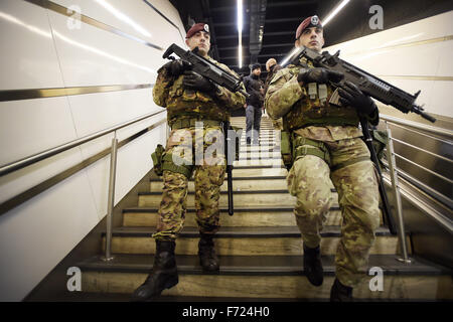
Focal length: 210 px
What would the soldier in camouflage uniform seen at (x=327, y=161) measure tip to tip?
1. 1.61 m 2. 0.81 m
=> 1
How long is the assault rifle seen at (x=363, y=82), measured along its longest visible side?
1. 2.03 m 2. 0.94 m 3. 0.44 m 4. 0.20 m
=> 2
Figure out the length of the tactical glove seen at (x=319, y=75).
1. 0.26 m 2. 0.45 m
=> 1
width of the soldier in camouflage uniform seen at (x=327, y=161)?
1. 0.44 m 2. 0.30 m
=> 1
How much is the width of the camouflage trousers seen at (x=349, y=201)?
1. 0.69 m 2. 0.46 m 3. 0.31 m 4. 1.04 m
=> 2
